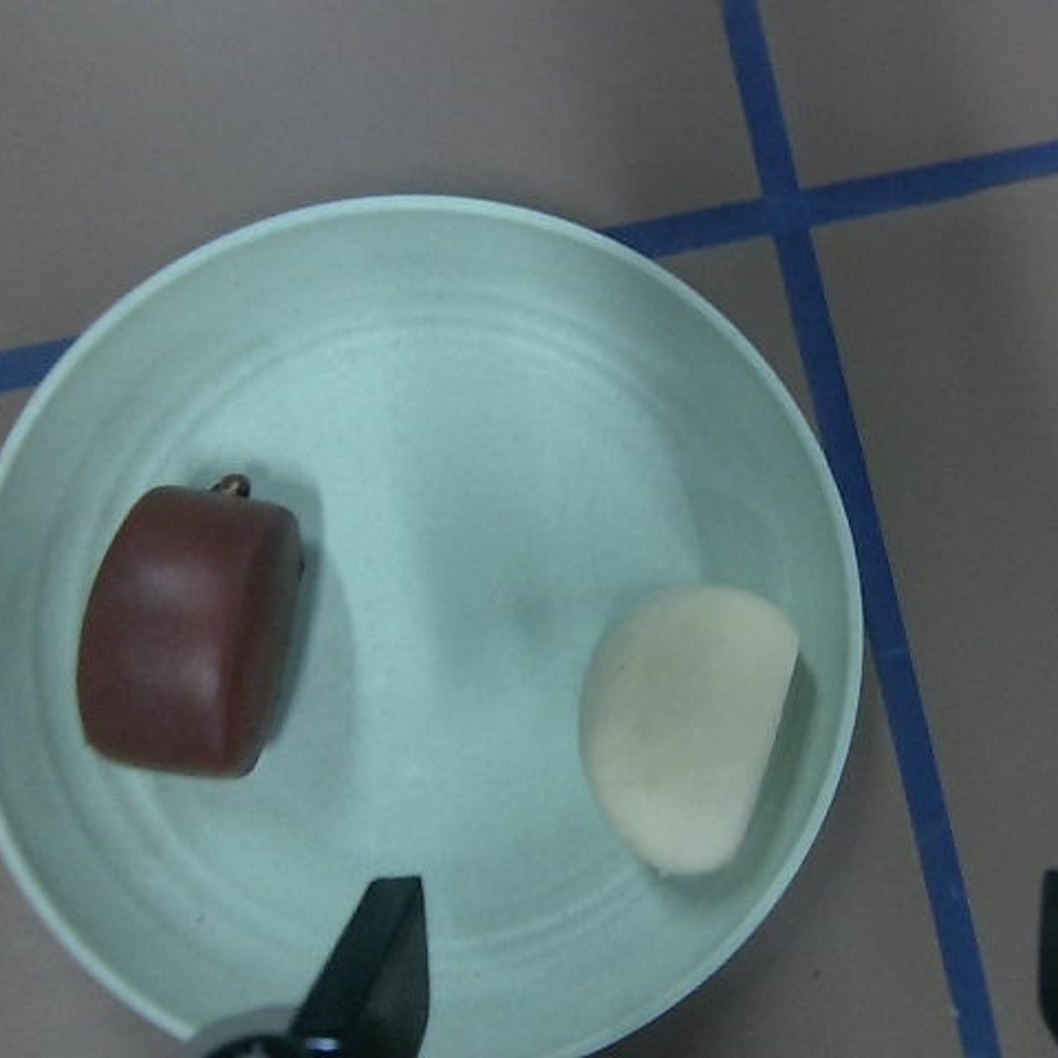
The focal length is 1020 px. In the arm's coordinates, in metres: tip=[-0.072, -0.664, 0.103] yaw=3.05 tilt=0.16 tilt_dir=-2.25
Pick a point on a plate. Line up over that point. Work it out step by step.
Plate: pixel (488, 419)
Going straight down, the gripper lands at: (682, 811)
Error right in the picture ≈ -0.043 m
Error up in the picture ≈ 0.088 m
Picture right, in the arm's axes = (cos(yaw), sin(yaw)) = (cos(3.05), sin(3.05)) = (-0.996, 0.091)
Picture up, in the arm's axes = (-sin(yaw), cos(yaw)) = (-0.091, -0.996)
Move = error right × picture right + error up × picture up = -0.043 × (-0.996, 0.091) + 0.088 × (-0.091, -0.996) = (0.035, -0.092) m
New position = tip + move = (-0.072, -0.664) + (0.035, -0.092) = (-0.037, -0.756) m
Length of the move = √(0.035² + (-0.092)²) = 0.098 m
Lined up already (within 0.02 m)? 0.098 ≥ 0.02, so no
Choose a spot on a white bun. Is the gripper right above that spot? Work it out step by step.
White bun: pixel (691, 724)
Going straight down, the gripper lands at: (682, 811)
Error right in the picture ≈ 0.001 m
Error up in the picture ≈ 0.018 m
Picture right, in the arm's axes = (cos(yaw), sin(yaw)) = (cos(3.05), sin(3.05)) = (-0.996, 0.091)
Picture up, in the arm's axes = (-sin(yaw), cos(yaw)) = (-0.091, -0.996)
Move = error right × picture right + error up × picture up = 0.001 × (-0.996, 0.091) + 0.018 × (-0.091, -0.996) = (-0.003, -0.018) m
New position = tip + move = (-0.072, -0.664) + (-0.003, -0.018) = (-0.075, -0.682) m
Length of the move = √((-0.003)² + (-0.018)²) = 0.018 m
Lined up (within 0.02 m)? 0.018 < 0.02, so yes
